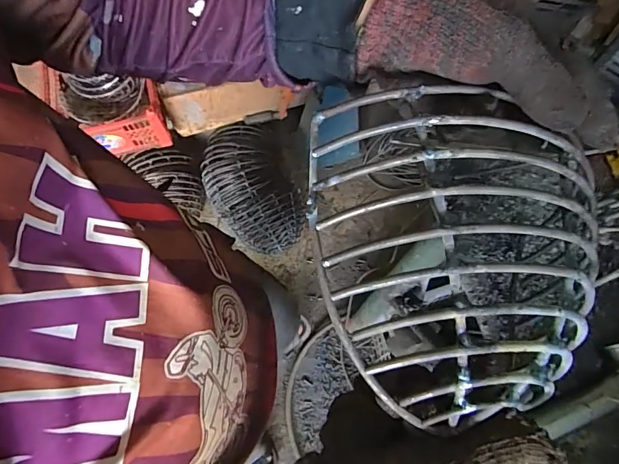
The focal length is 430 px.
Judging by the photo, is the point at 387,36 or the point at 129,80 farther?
the point at 129,80

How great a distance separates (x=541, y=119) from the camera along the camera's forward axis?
23.5 centimetres

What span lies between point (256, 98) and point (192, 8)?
3.642 feet

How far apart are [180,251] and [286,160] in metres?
1.256

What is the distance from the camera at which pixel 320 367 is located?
1221 millimetres

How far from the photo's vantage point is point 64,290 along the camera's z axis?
0.208 metres

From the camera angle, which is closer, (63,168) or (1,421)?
(1,421)

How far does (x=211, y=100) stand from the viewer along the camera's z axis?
4.271 ft

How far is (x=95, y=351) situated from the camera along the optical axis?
21.4 cm

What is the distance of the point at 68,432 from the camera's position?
0.203 m

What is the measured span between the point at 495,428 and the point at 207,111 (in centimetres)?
126.5

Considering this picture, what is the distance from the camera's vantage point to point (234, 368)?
27.6 cm

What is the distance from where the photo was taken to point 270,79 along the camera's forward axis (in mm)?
295

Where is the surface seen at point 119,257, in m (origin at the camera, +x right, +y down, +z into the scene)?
(-0.103, 0.014, 0.232)

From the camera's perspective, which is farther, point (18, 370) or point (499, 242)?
point (499, 242)

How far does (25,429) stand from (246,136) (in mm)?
1290

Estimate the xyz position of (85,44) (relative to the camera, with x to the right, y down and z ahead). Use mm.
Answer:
(-147, -123, 280)

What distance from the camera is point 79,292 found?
21.2cm

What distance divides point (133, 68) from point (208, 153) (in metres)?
1.068

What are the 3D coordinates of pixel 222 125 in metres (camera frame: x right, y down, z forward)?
(-0.286, -0.351, 1.410)

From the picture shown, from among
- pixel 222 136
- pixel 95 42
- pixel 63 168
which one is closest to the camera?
pixel 63 168

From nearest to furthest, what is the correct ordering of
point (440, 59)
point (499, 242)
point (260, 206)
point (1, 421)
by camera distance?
point (1, 421) → point (440, 59) → point (499, 242) → point (260, 206)

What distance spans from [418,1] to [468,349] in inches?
7.32
